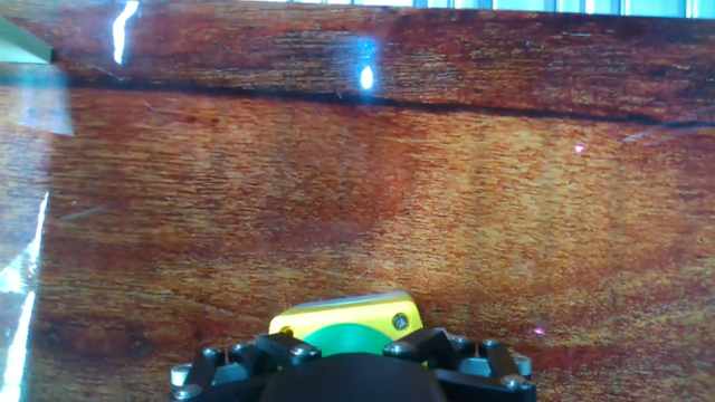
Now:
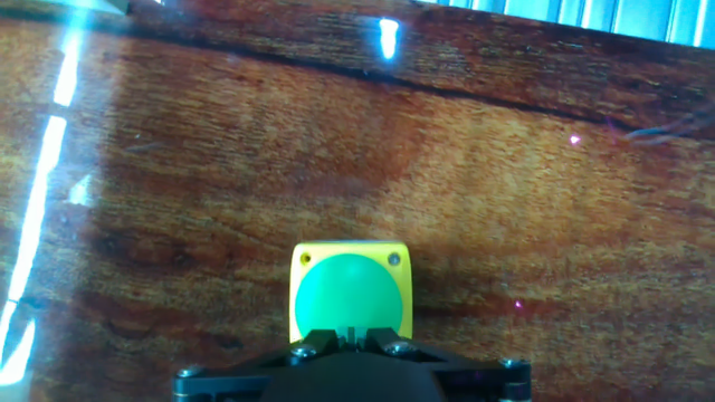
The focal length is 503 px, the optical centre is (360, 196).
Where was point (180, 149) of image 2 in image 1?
[127, 211]
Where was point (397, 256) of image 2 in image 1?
[403, 317]
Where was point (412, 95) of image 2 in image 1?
[398, 115]
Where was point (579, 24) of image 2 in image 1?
[583, 9]
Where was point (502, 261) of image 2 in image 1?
[534, 303]
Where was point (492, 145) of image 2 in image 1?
[501, 163]
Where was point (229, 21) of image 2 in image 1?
[172, 55]
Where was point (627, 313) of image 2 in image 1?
[696, 349]
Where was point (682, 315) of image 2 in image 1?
out of view
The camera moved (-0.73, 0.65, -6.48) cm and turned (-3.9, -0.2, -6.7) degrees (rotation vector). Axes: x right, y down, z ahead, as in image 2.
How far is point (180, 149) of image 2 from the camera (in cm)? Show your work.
Match in image 1: (127, 211)
Lens distortion: small
Corrected for the turn = (127, 211) rotated by (3.9, 0.2, 6.7) degrees = (130, 150)
Disparity in x = 130 - 180 = -50 px
Pixels from centre = 130 - 360 = -230 px
Depth = (focal length * move right - pixels from centre * move ahead) / disparity = (503 * (-0.73) - (-230) * (-6.48)) / (-50) = (-367.19 - 1490.4) / (-50) = -1857.59 / (-50) = 37.2 cm
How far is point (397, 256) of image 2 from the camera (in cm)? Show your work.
Match in image 1: (403, 317)
Lens distortion: small
Corrected for the turn = (403, 317) rotated by (3.9, 0.2, 6.7) degrees = (392, 286)
Disparity in y = 286 - 256 = 30 px
Pixels from centre = 286 - 196 = 90 px
Depth = (focal length * move down - pixels from centre * move ahead) / disparity = (503 * 0.65 - 90 * (-6.48)) / 30 = (326.95 - (-583.2)) / 30 = 910.15 / 30 = 30.3 cm
